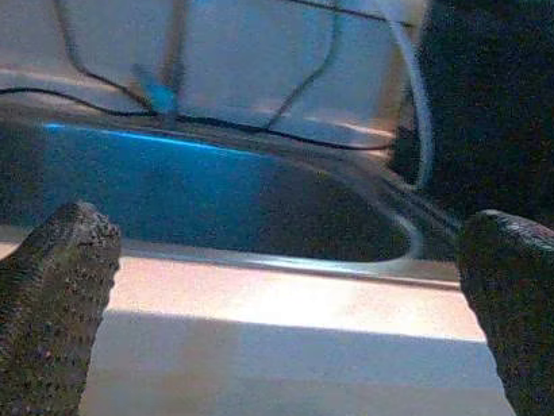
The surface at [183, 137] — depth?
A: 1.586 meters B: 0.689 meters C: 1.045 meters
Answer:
B
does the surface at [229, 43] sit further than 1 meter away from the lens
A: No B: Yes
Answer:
A
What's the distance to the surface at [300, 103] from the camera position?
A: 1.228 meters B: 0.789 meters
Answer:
B
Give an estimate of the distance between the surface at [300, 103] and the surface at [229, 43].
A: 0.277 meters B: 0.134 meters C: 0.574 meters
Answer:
B
